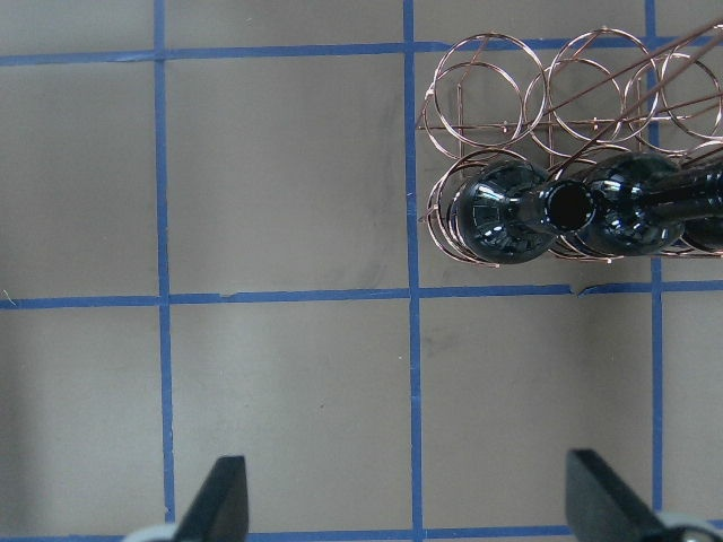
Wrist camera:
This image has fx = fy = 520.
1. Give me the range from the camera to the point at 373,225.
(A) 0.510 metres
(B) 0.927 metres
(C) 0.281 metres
A
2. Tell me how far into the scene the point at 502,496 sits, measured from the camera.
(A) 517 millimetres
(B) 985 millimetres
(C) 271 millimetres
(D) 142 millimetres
A
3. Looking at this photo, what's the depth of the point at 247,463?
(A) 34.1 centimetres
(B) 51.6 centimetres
B
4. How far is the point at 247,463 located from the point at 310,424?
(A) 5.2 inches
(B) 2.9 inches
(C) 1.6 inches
B
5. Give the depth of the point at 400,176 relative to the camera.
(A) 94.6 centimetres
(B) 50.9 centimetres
B
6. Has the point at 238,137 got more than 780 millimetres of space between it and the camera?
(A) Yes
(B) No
B
